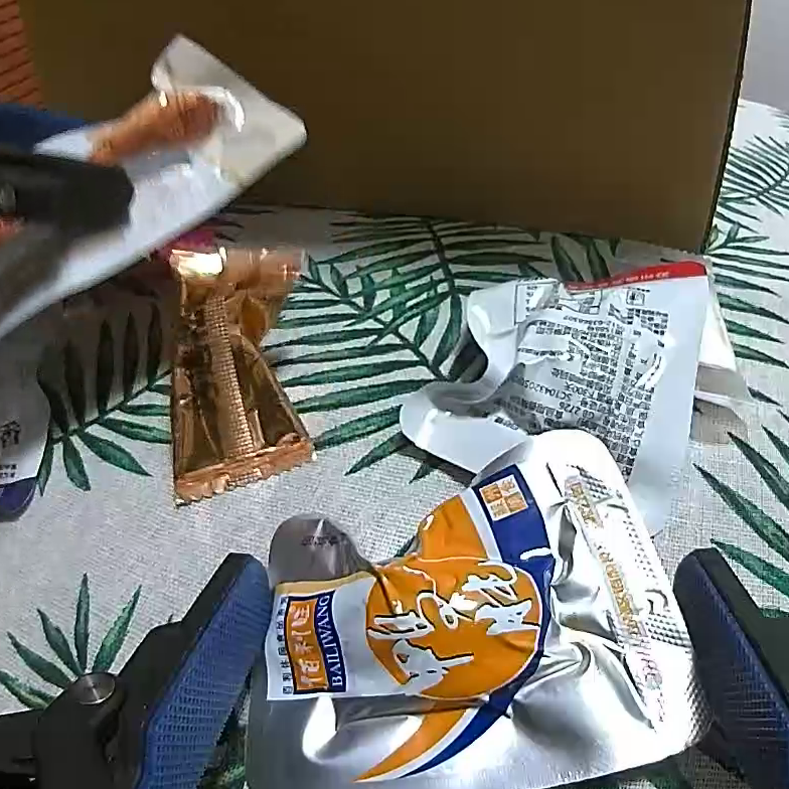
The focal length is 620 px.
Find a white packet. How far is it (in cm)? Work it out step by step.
Pixel: (589, 356)
Endpoints: (467, 325), (691, 402)
Size in pixels = √((691 − 467)² + (402 − 325)²) = 237 px
Real size ≈ 5.9 cm
Depth = focal length × real size / size in pixels = 620 × 5.9 / 237 = 15.4 cm
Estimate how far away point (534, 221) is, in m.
0.22
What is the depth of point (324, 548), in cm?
12.3
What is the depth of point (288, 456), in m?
0.15
